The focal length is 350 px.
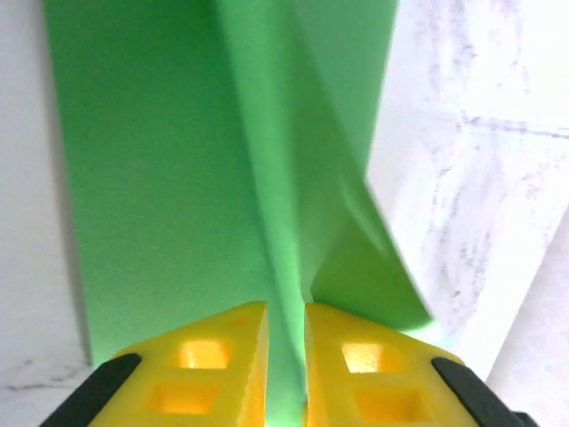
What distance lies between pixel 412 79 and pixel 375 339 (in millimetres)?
107

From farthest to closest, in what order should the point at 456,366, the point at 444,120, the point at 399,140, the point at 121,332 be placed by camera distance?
the point at 444,120 → the point at 399,140 → the point at 121,332 → the point at 456,366

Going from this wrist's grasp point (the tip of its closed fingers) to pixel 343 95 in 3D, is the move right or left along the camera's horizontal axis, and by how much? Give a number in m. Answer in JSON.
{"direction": "right", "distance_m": 0.018}

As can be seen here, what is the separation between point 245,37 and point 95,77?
1.26 inches

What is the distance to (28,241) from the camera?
0.064m

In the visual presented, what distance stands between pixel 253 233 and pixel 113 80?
2.00 inches

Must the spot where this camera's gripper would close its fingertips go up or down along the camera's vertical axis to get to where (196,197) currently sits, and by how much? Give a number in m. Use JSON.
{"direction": "up", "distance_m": 0.033}

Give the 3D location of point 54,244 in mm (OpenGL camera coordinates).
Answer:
(-44, -6, -67)

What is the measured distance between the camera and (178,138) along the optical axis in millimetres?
75

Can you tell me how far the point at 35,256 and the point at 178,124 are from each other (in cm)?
3.8

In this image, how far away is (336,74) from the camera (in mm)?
101

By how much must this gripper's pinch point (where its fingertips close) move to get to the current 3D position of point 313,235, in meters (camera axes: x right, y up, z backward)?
(0.009, 0.022, -0.015)

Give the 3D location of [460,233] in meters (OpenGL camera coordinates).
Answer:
(0.122, -0.015, -0.238)

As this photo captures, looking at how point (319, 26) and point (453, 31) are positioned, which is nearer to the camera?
point (319, 26)

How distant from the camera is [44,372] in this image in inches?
2.89

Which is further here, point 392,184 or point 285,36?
point 392,184

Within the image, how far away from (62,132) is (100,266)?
29mm

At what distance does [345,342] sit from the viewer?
7.0 cm

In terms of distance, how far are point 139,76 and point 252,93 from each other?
0.025 metres

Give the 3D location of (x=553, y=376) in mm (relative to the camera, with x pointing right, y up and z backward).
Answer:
(438, -267, -559)

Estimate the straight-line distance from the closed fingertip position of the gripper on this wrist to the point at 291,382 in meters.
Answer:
0.058

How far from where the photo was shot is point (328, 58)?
0.316 feet

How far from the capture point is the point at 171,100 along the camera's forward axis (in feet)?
0.234

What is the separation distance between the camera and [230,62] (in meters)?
0.076

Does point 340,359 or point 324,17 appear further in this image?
point 324,17

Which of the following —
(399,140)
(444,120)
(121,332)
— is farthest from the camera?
(444,120)

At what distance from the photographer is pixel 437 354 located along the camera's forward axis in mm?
65
